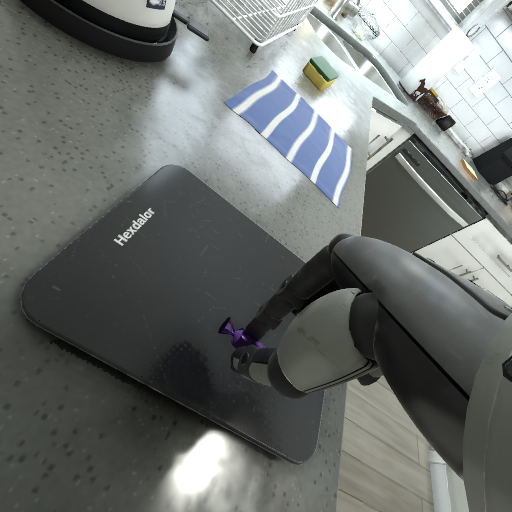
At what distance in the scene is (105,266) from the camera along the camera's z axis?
17.1 centimetres

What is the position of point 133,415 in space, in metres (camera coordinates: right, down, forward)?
(-0.073, 0.095, 0.160)

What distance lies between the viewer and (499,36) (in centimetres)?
135.3

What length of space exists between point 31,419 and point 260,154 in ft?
1.118

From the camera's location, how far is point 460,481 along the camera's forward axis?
56.60 inches

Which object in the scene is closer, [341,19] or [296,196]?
[296,196]

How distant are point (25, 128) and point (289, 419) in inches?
11.49

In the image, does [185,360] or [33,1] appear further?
[33,1]

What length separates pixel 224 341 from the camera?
194 mm

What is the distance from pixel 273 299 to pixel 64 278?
12.2 centimetres

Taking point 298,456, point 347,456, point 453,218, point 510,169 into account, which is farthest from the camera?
point 510,169

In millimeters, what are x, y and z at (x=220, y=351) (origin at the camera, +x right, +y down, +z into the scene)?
(-25, 67, 188)

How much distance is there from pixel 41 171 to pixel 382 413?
74.77 inches

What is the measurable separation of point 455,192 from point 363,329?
1639 mm

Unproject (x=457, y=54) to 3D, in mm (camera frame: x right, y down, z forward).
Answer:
(928, -928, 1232)

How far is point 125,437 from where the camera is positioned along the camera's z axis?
0.502ft

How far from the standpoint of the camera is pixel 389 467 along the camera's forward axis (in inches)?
55.45

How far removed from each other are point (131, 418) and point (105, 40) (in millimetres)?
346

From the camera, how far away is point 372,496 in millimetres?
1275

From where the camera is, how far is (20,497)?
0.403ft

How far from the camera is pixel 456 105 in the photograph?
159.2 cm

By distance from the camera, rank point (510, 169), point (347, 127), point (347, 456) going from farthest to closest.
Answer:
point (510, 169) > point (347, 456) > point (347, 127)
